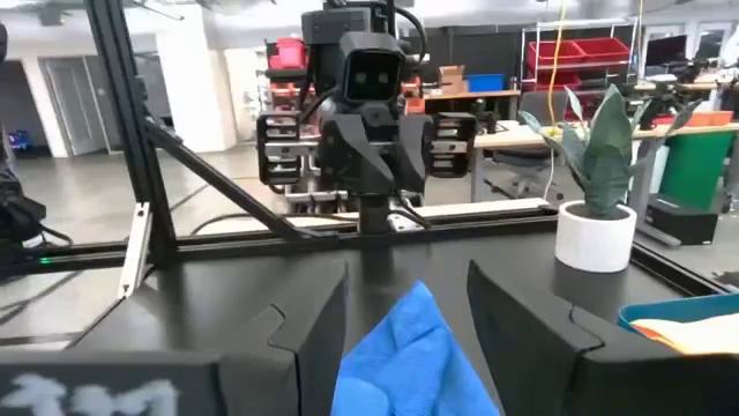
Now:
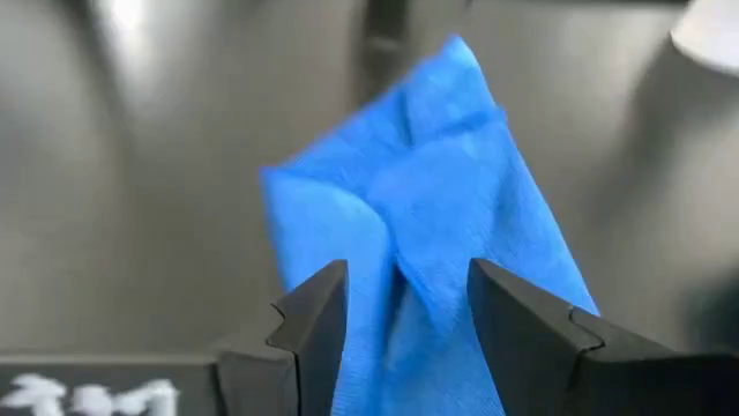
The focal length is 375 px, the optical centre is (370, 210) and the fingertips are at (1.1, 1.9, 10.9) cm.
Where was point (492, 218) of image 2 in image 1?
[439, 384]
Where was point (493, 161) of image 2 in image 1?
[440, 351]
